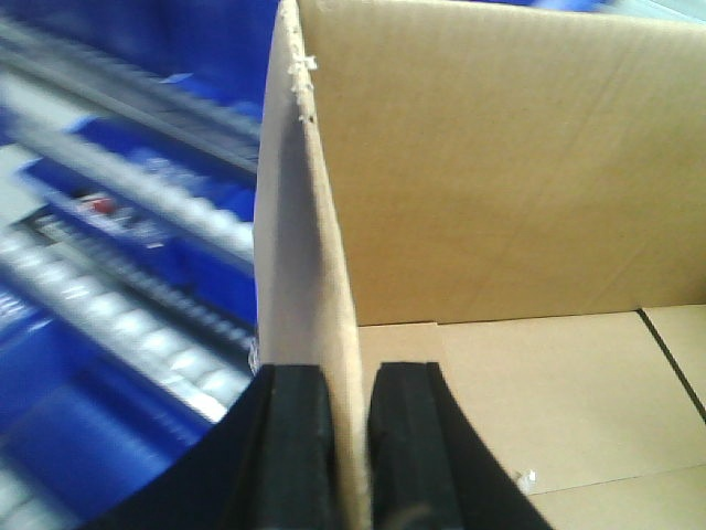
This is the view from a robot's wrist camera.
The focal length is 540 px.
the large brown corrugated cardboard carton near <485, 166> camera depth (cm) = 27
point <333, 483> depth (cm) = 9
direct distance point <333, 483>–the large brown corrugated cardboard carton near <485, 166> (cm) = 21
